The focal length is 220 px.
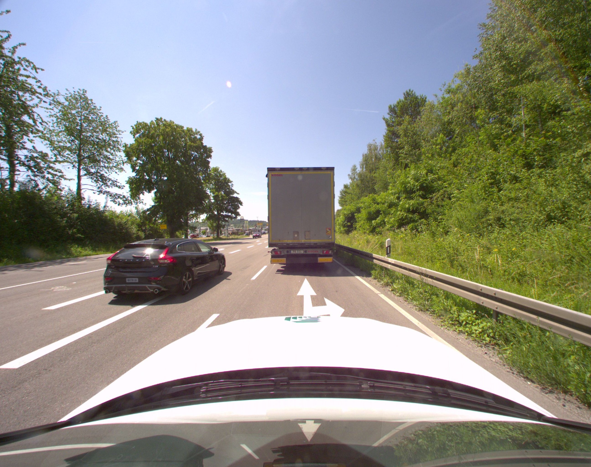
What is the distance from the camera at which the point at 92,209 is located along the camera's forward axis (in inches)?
899

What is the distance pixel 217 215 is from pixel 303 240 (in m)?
49.7

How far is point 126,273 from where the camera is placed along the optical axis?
13.4 feet

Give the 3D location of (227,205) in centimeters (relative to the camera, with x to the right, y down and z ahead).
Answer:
(-1918, -708, 5897)

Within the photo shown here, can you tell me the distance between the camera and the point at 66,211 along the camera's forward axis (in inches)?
810

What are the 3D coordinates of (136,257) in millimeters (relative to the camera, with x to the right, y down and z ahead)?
(-3242, 501, 4380)

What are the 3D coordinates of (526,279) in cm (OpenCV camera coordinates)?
(534, 110, 520)

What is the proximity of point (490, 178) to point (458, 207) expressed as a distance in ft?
5.78

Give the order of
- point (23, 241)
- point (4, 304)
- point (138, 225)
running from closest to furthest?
1. point (4, 304)
2. point (23, 241)
3. point (138, 225)

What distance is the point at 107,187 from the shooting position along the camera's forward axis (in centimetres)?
2388

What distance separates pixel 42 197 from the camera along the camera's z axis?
1974 centimetres

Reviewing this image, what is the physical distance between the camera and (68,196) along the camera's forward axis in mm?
22503

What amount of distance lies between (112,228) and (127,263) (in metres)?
28.6

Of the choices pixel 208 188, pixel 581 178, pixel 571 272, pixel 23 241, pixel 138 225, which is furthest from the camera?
pixel 208 188

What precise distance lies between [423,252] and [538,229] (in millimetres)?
3615

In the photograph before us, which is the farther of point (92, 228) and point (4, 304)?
point (92, 228)

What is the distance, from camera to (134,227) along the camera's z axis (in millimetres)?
30876

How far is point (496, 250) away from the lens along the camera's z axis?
6498 mm

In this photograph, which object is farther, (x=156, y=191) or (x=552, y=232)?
(x=156, y=191)

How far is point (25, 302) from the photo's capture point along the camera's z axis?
16.5 feet

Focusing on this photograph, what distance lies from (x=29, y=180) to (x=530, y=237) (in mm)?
31970

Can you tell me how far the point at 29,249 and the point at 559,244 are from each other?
28.3 metres

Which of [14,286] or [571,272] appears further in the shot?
[14,286]
